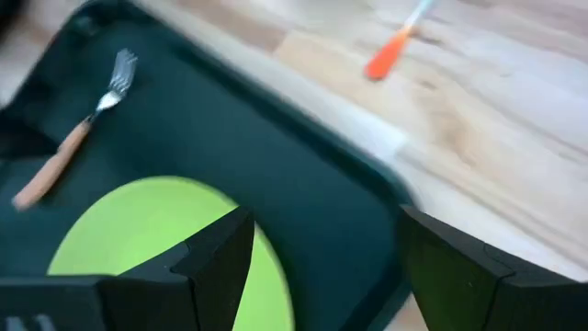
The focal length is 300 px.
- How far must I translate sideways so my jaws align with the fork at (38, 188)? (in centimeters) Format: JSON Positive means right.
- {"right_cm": -30.2}
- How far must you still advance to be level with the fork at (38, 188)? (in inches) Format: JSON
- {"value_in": 8.0}
